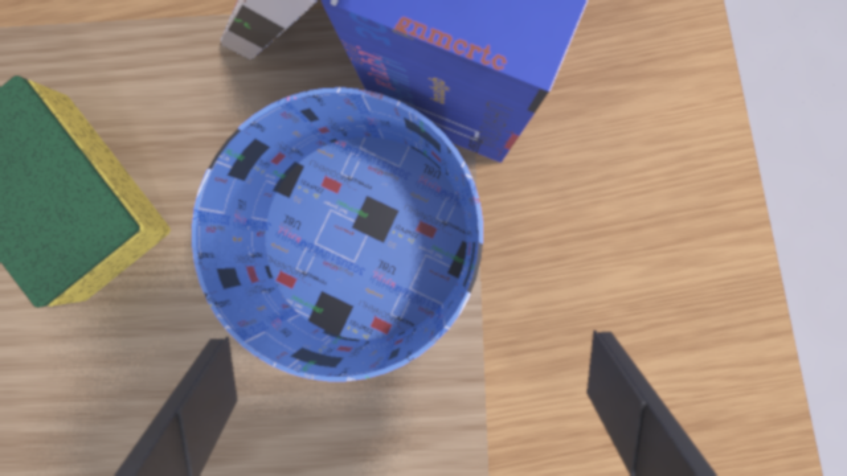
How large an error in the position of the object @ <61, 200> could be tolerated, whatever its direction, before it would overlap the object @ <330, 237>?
49mm
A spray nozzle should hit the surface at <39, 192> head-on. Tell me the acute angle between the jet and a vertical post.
0°
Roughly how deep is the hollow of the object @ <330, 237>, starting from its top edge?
76mm
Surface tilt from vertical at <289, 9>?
0°
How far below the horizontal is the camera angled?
88°
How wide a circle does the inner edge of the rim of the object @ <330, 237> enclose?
109mm
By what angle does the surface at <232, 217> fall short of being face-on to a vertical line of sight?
89°
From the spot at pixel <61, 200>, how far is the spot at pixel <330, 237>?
126mm
